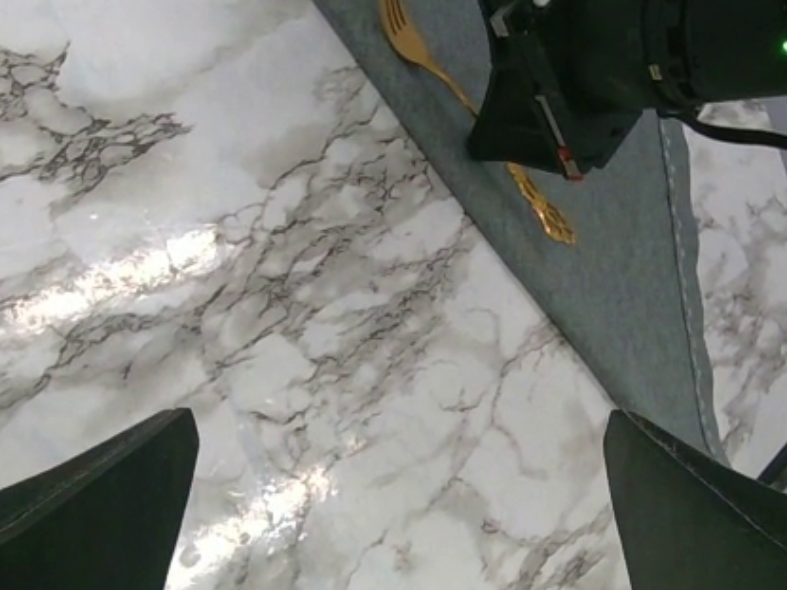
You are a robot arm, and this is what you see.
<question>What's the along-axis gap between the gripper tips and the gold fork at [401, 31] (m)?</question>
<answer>about 0.314 m</answer>
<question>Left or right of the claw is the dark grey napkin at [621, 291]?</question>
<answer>right</answer>
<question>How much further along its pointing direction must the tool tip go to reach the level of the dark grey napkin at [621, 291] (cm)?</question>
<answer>about 27.3 cm</answer>
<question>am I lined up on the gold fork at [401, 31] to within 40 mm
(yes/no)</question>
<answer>no</answer>
